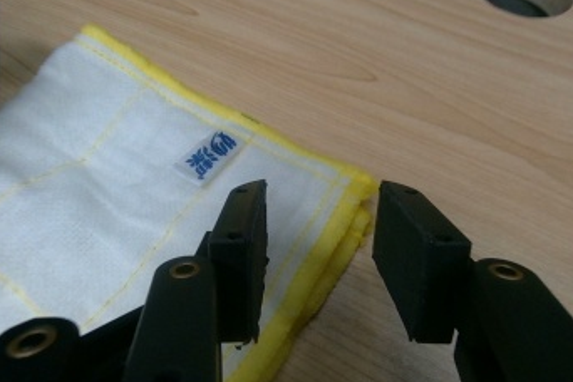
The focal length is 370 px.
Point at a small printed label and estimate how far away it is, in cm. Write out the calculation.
Location: (213, 151)
Opposite edges: (187, 177), (229, 135)
Apparent span = √((229 - 187)² + (177 - 135)²) = 59 px
Actual span ≈ 2.2 cm
Distance from the camera = focal length × actual span / apparent span = 370 × 2.2 / 59 = 13.8 cm
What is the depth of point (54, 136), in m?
0.136
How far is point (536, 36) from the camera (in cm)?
17.5
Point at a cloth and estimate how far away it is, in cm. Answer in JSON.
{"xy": [82, 183], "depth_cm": 12.7}
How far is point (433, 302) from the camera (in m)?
0.073
